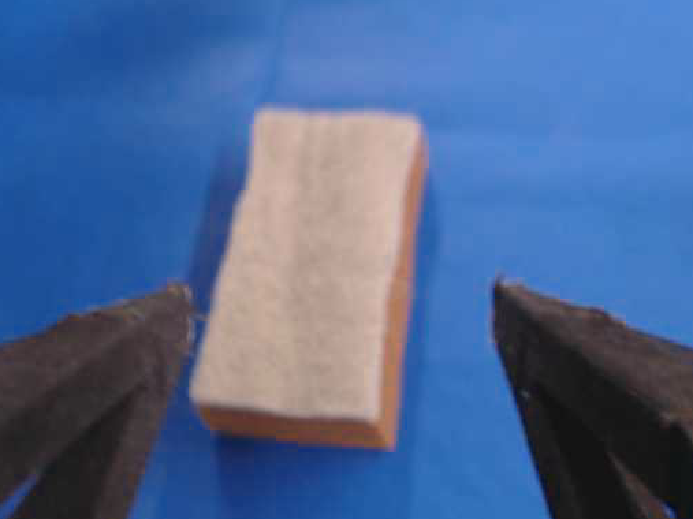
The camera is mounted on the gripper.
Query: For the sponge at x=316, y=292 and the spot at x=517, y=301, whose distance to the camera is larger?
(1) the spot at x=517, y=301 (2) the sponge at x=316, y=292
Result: (2) the sponge at x=316, y=292
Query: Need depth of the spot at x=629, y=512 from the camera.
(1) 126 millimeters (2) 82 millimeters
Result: (1) 126 millimeters
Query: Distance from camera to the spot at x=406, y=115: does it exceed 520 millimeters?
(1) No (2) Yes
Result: (1) No
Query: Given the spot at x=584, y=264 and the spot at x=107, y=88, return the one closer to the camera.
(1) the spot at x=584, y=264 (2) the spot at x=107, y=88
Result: (1) the spot at x=584, y=264
